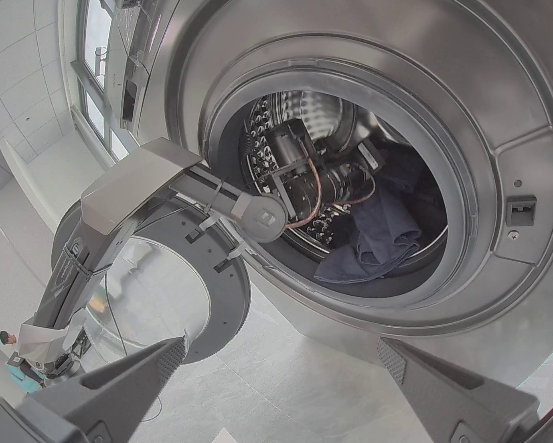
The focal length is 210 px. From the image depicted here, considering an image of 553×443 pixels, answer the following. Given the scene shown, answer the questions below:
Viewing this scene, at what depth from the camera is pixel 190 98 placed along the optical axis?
0.680 feet

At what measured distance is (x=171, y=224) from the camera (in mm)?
331

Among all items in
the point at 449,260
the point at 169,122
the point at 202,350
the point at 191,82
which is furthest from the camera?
the point at 202,350

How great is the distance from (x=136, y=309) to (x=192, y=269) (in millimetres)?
171

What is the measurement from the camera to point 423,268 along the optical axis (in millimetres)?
218

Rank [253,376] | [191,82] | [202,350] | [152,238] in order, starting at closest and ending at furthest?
1. [191,82]
2. [152,238]
3. [202,350]
4. [253,376]

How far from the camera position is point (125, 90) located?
0.241 meters

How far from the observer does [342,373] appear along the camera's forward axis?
45.8 centimetres

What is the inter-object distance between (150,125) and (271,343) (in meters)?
0.731

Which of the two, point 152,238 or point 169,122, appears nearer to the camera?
point 169,122

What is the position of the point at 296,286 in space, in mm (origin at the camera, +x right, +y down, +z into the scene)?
(39, 122, 383)

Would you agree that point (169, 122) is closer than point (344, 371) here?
Yes

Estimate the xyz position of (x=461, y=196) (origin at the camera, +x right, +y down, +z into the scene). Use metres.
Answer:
(0.125, -0.019, 0.111)

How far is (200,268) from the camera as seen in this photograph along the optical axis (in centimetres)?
36.3

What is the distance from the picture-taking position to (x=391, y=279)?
259 mm

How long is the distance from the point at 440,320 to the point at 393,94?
0.253 meters

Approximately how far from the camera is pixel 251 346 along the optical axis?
2.327 ft

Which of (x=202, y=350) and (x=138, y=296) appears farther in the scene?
(x=202, y=350)

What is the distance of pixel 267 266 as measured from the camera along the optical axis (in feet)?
1.320

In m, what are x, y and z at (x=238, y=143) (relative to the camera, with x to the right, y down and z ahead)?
(-0.051, -0.105, 0.269)

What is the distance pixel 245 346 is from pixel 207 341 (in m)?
0.372

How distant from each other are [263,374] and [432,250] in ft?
2.086
